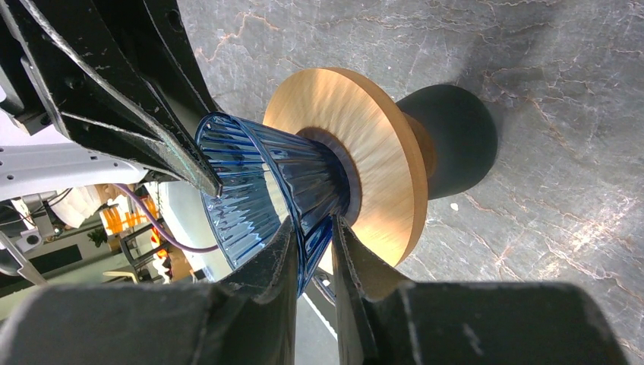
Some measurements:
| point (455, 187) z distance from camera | 264 mm |
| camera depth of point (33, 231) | 822 mm |
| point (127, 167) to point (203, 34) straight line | 248 mm |
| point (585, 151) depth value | 206 mm |
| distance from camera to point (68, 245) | 5385 mm |
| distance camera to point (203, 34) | 538 mm |
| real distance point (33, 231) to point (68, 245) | 5801 mm |
